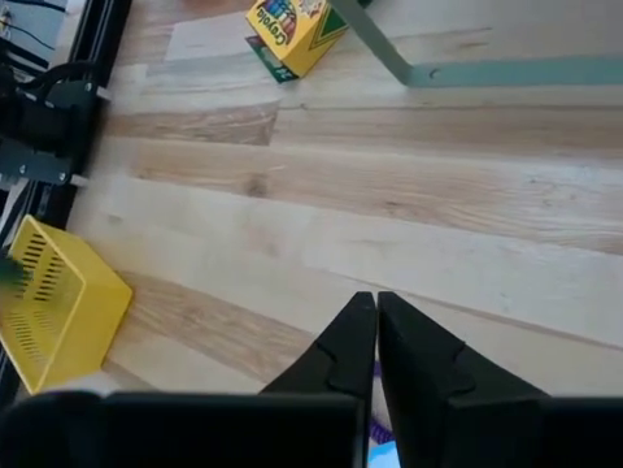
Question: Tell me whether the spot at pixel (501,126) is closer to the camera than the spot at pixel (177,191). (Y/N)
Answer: Y

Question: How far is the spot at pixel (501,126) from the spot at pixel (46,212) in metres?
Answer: Estimated: 0.493 m.

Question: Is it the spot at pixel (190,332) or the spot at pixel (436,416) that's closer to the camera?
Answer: Looks like the spot at pixel (436,416).

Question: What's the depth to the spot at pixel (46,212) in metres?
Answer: Its depth is about 0.501 m.

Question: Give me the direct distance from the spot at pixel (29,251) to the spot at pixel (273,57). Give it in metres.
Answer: Just about 0.330 m.

